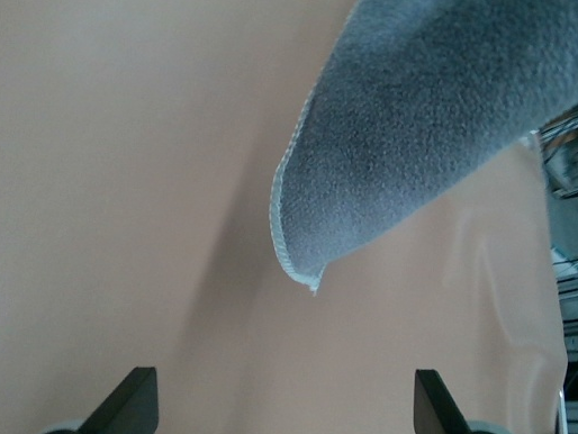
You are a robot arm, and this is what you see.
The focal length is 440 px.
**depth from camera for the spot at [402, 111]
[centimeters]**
19.3 cm

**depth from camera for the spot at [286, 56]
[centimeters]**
54.9 cm

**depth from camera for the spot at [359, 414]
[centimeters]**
43.6 cm

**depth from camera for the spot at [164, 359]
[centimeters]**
34.6 cm

